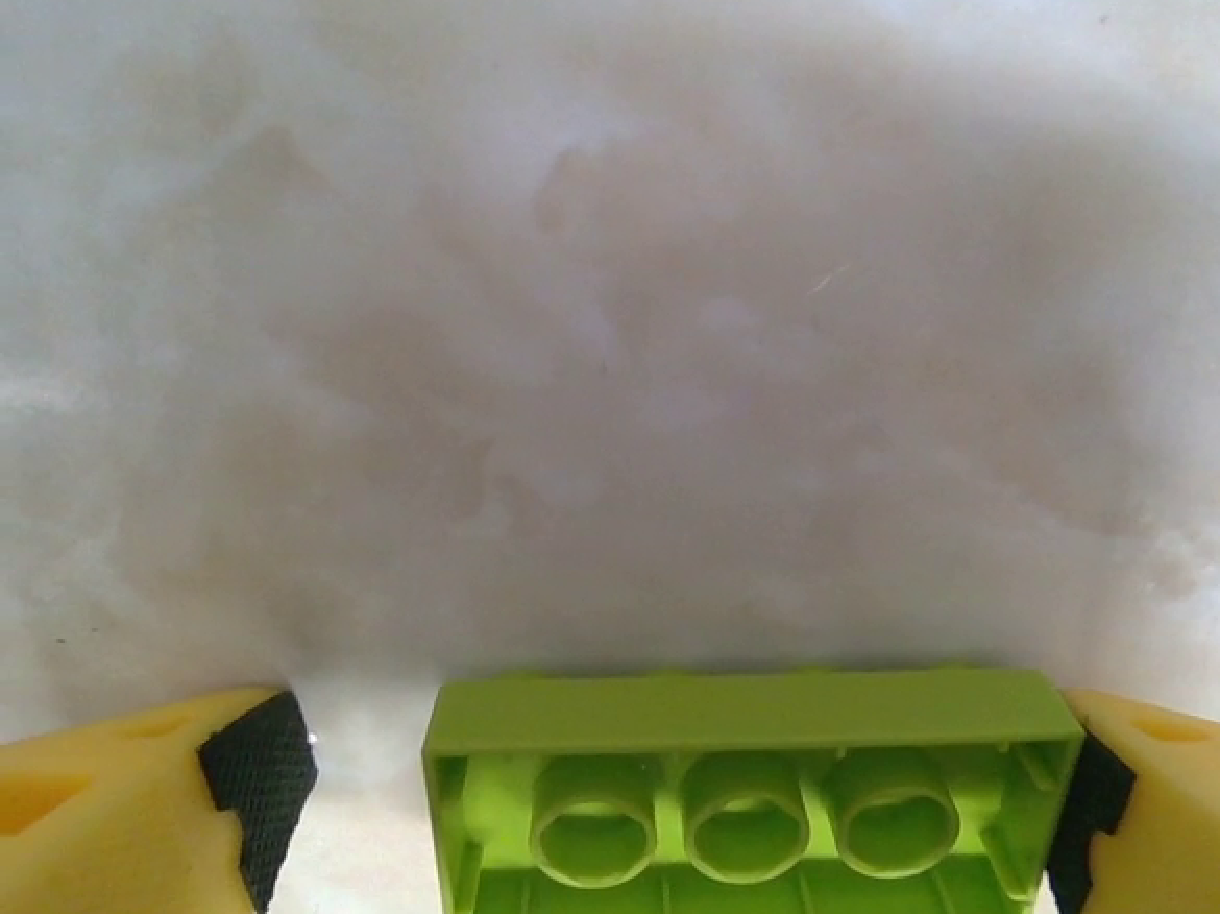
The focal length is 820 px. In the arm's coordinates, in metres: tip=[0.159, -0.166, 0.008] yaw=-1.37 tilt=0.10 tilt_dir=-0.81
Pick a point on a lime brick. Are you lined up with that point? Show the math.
Lime brick: pixel (751, 791)
Spot straight below the gripper: (660, 726)
Offset right in the image ~ 0.008 m
Offset up in the image ~ 0.004 m
Image right, in the arm's axes = (cos(yaw), sin(yaw)) = (cos(-1.37), sin(-1.37)) = (0.199, -0.980)
Image up, in the arm's axes = (-sin(yaw), cos(yaw)) = (0.980, 0.199)
Move = offset right * image right + offset up * image up = 0.008 * (0.199, -0.980) + 0.004 * (0.980, 0.199) = (0.006, -0.007) m
Goal = tip + move = (0.159, -0.166) + (0.006, -0.007) = (0.165, -0.173) m
Distance to move = sqrt(0.006**2 + (-0.007)**2) = 0.009 m
Lined up (within 0.02 m)? 0.009 < 0.02, so yes
